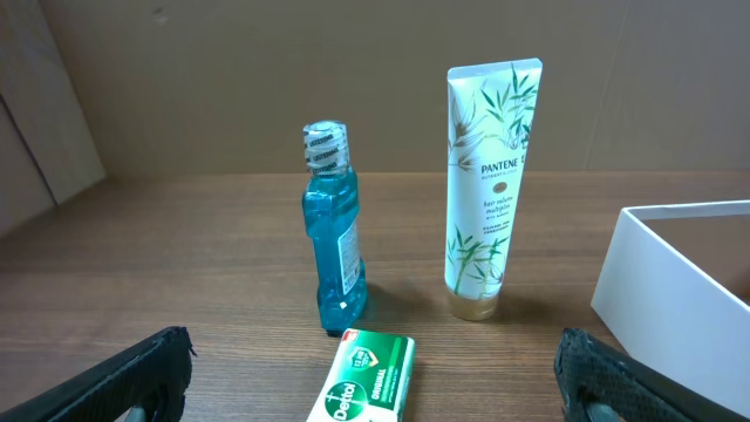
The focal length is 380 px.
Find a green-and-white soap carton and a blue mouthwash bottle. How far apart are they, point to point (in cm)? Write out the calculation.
Green-and-white soap carton: at (366, 379), depth ≈ 26.0 cm
Blue mouthwash bottle: at (332, 229), depth ≈ 27.8 cm
Gap across the image ≈ 10.5 cm
Depth gap = 27.8 − 26.0 = 1.8 cm
Straight-line distance = √(gap across the image² + depth gap²) = √(10.5² + 1.8²) = 10.7 cm
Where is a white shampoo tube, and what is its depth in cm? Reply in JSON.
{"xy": [486, 186], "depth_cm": 27.8}
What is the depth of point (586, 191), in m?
0.551
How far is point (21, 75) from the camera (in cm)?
53.7
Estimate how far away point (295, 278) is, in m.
0.413
